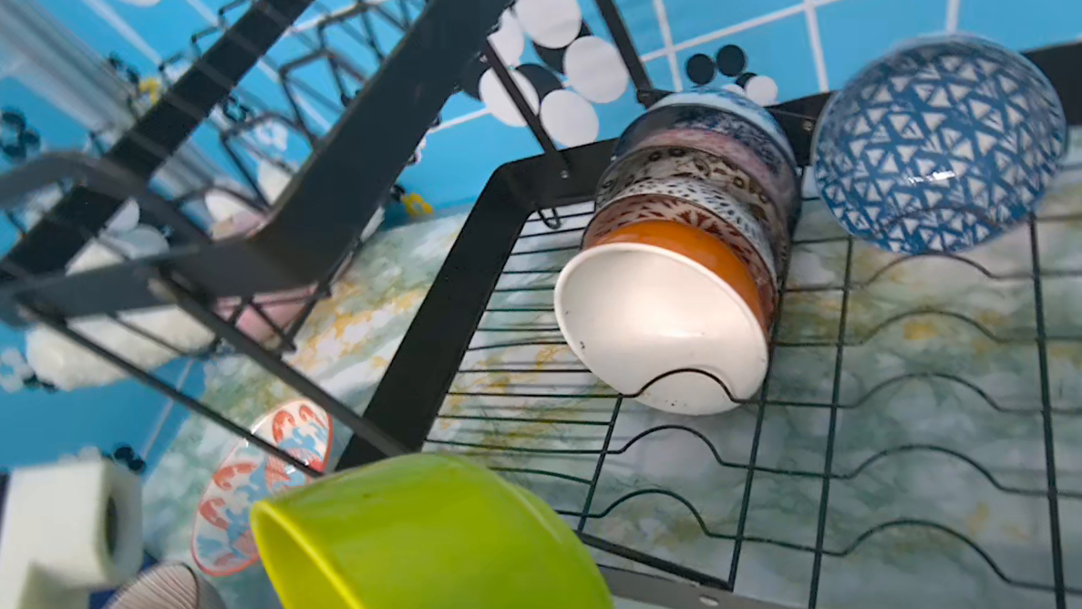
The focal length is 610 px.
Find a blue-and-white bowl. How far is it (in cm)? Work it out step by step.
Location: (939, 136)
Opposite edges: (887, 55), (990, 236)
Size in the image = √((990 - 887)² + (236 - 55)²) = 208 px
Real size ≈ 11.0 cm
Distance from the camera = focal length × real size / size in the image = 610 × 11.0 / 208 = 32.3 cm
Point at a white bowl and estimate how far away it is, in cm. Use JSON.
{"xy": [647, 314], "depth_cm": 36.4}
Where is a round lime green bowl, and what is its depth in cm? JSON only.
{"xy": [417, 557], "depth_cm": 12.7}
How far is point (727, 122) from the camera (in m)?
0.32
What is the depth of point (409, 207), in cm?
68.1
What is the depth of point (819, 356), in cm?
34.9
